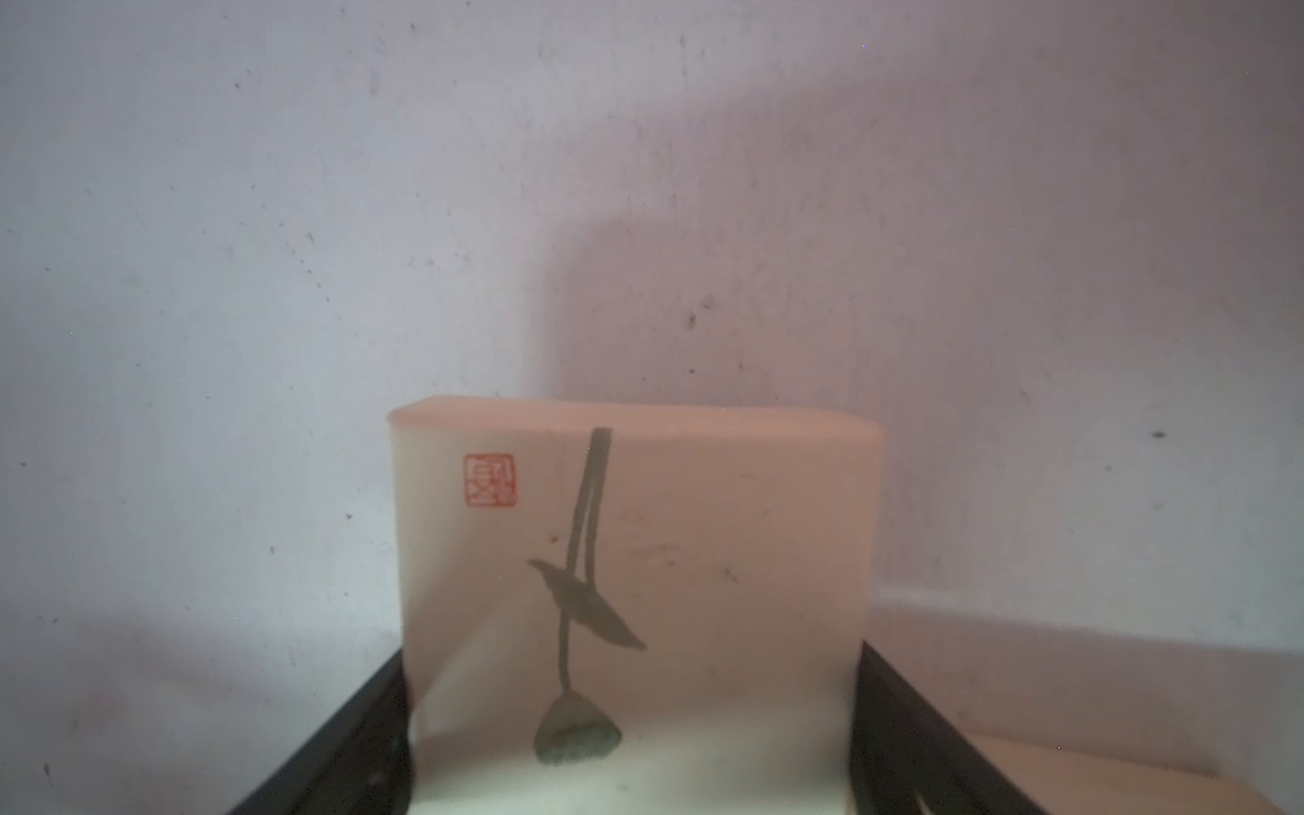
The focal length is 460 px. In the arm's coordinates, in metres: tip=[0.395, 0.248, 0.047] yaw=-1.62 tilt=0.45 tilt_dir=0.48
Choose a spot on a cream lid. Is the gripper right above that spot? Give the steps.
Cream lid: pixel (635, 564)
Spot straight below the gripper: (636, 667)
Gap right in the picture: about 0.005 m
Gap up in the picture: about 0.029 m
Picture right, in the arm's axes = (cos(yaw), sin(yaw)) = (cos(-1.62), sin(-1.62)) = (-0.049, -0.999)
Picture up, in the arm's axes = (-sin(yaw), cos(yaw)) = (0.999, -0.049)
Move = gap right * picture right + gap up * picture up = 0.005 * (-0.049, -0.999) + 0.029 * (0.999, -0.049) = (0.029, -0.006) m
Goal = tip + move = (0.395, 0.248) + (0.029, -0.006) = (0.424, 0.242) m
Distance to move = sqrt(0.029^2 + (-0.006)^2) = 0.030 m
Lined up (within 0.02 m)? 0.030 >= 0.02, so no
